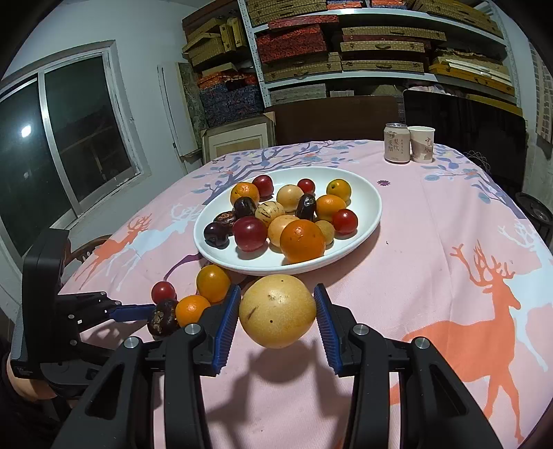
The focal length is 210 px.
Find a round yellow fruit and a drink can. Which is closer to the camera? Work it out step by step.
Round yellow fruit: at (276, 311), depth ≈ 10.1 cm
Drink can: at (396, 143), depth ≈ 39.3 cm
Comparison: 10.1 < 39.3
Answer: round yellow fruit
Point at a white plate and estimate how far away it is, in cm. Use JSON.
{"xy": [373, 207], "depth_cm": 24.4}
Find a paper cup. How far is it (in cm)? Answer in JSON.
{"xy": [421, 148], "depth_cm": 38.3}
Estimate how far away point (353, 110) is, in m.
1.10
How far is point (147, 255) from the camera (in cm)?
30.6
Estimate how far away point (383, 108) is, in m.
1.01
